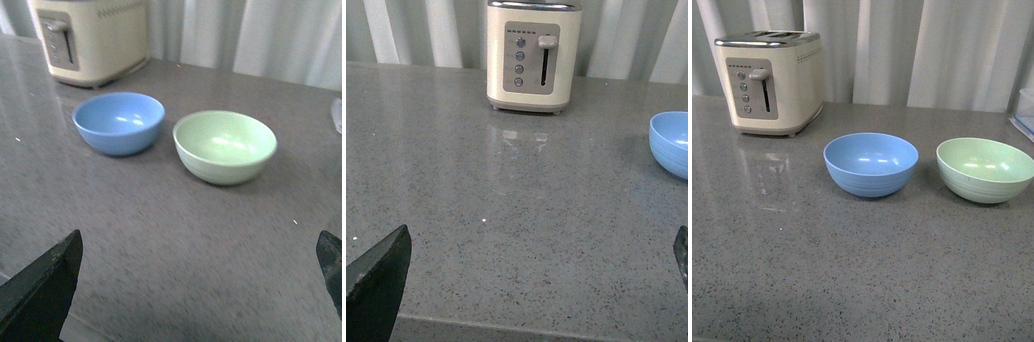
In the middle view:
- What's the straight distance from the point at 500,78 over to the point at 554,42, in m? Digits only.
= 0.108
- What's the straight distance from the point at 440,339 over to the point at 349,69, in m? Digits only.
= 0.743
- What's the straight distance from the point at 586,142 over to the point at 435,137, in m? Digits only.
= 0.232
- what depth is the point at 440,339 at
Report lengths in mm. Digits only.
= 240
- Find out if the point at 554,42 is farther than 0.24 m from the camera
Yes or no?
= yes
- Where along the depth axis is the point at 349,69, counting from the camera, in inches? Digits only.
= 30.3
